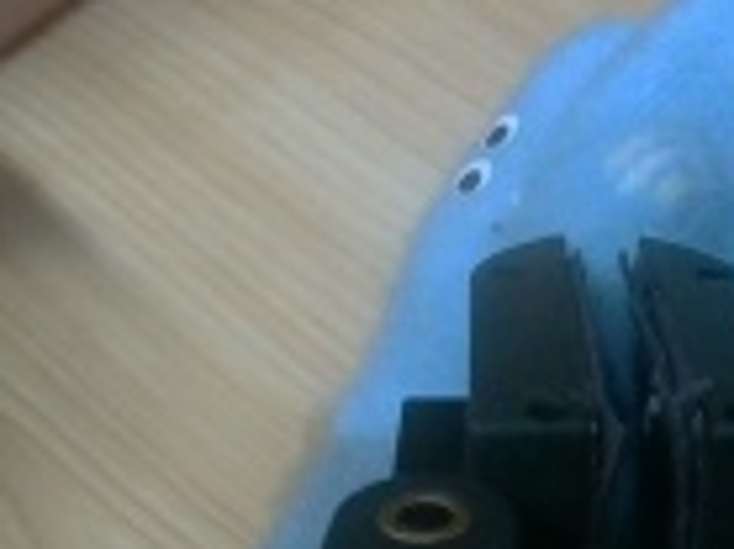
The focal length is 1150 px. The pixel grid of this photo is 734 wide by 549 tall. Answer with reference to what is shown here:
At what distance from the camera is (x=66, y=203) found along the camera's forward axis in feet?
0.92

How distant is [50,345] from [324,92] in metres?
0.09

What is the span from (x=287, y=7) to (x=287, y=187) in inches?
2.36

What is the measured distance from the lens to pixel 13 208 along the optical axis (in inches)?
11.21

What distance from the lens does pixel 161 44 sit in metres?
0.31

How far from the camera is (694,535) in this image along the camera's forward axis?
75mm

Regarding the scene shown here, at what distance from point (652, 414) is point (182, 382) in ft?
0.56

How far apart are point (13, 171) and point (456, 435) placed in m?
0.23

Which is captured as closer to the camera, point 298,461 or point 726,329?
point 726,329

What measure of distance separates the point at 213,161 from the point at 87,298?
4.4 cm

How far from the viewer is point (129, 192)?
0.28 m

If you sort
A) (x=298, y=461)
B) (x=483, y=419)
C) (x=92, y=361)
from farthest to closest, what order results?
(x=92, y=361) → (x=298, y=461) → (x=483, y=419)

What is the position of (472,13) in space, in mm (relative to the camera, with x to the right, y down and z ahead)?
(27, -65, 286)

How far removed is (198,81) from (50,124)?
0.04 metres

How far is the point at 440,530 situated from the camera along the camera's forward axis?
0.07 metres

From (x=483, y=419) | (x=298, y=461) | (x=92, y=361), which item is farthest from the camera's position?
(x=92, y=361)

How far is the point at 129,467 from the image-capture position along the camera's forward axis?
236 millimetres

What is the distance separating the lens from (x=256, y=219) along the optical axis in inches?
10.43

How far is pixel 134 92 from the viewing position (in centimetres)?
29.8

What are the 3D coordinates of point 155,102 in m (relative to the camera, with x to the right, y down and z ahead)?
(-0.052, -0.043, 0.294)

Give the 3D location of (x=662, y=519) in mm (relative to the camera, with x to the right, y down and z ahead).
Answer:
(21, 18, 80)

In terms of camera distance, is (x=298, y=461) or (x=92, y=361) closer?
(x=298, y=461)
